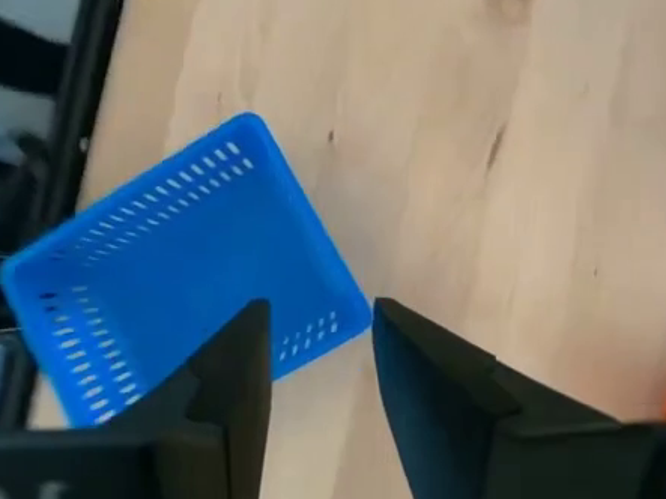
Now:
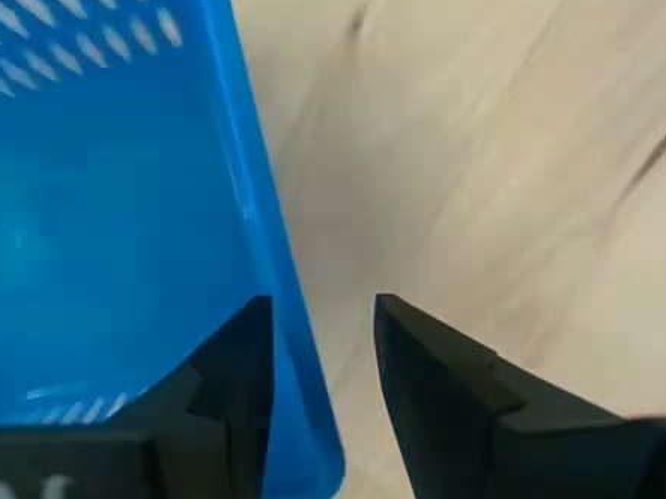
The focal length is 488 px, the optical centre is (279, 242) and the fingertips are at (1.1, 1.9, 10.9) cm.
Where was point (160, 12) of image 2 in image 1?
[243, 159]
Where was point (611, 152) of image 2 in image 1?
[470, 161]
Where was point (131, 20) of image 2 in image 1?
[230, 166]
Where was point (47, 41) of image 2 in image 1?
[187, 191]
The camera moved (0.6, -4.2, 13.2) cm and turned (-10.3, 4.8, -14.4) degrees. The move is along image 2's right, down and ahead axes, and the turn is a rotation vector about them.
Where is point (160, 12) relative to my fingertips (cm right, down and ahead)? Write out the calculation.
Same point in image 1: (243, 159)
Lens distortion: small
Corrected for the turn = (243, 159) rotated by (10.3, -4.8, 14.4) degrees = (234, 52)
Shift in x = 234 - 160 = 74 px
Pixels from centre = 234 - 279 = -45 px
Depth = (focal length * move right - pixels from centre * move ahead) / shift = (488 * 0.6 - (-45) * 13.2) / 74 = (292.8 - (-594)) / 74 = 886.8 / 74 = 12.0 cm
Right of the camera = (x - centre x) * depth / focal length = (160 - 279) * 12.0 / 488 = -2.9 cm
Down from the camera = (y - centre y) * depth / focal length = (12 - 242) * 12.0 / 488 = -5.7 cm
Offset = (right, down, depth) - fingertips = (-2.9, -5.7, 12.0) - (1.1, 1.9, 10.9) = (-4.0, -7.6, 1.1) cm
Would closing now pinch that exact spot? no
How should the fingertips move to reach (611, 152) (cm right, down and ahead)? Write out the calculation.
Same point in image 1: (470, 161)
Lens distortion: small
Corrected for the turn = (470, 161) rotated by (10.3, -4.8, 14.4) degrees = (456, 119)
Shift in x = 456 - 611 = -155 px
Pixels from centre = 456 - 279 = 177 px
Depth = (focal length * move right - pixels from centre * move ahead) / shift = (488 * 0.6 - 177 * 13.2) / (-155) = (292.8 - 2336.4) / (-155) = -2043.6 / (-155) = 13.2 cm
Right of the camera = (x - centre x) * depth / focal length = (611 - 279) * 13.2 / 488 = 9.0 cm
Down from the camera = (y - centre y) * depth / focal length = (152 - 242) * 13.2 / 488 = -2.4 cm
Offset = (right, down, depth) - fingertips = (9.0, -2.4, 13.2) - (1.1, 1.9, 10.9) = (7.9, -4.3, 2.3) cm
Would closing now pinch that exact spot? no
